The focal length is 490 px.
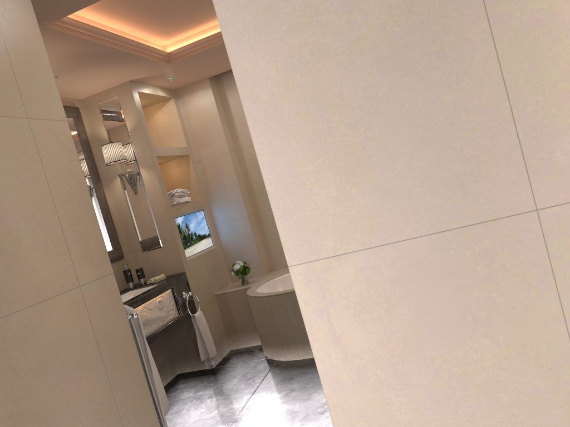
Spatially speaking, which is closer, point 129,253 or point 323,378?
point 323,378

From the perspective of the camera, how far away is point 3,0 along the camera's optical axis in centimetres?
180

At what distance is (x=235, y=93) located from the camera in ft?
15.6

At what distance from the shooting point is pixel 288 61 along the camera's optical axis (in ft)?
2.87

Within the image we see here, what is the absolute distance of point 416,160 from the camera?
84cm

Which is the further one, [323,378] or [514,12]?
[323,378]

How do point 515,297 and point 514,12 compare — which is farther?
point 515,297

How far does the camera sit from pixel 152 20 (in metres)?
3.37

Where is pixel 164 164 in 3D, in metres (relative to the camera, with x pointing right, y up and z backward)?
(-1.18, 0.48, -4.82)

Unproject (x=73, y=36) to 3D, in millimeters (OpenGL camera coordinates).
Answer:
(-1242, 1039, -2894)

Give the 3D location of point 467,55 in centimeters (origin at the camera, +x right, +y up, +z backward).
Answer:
(29, 25, -79)

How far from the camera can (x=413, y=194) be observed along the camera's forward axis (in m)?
0.85

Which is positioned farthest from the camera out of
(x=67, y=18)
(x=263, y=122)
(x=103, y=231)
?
(x=103, y=231)

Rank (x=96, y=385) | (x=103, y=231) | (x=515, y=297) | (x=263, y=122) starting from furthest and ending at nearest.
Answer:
1. (x=103, y=231)
2. (x=96, y=385)
3. (x=263, y=122)
4. (x=515, y=297)

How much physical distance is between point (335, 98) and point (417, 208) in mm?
239

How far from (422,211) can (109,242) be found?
3.63 metres

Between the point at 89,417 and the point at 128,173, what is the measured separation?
8.94 ft

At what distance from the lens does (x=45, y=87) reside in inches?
74.5

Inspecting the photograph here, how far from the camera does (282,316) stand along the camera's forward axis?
3.79 metres

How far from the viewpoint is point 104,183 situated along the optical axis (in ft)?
13.8

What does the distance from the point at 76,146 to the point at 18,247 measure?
8.50 feet

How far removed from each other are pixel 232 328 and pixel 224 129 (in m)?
1.86

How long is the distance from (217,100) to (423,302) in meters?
4.16
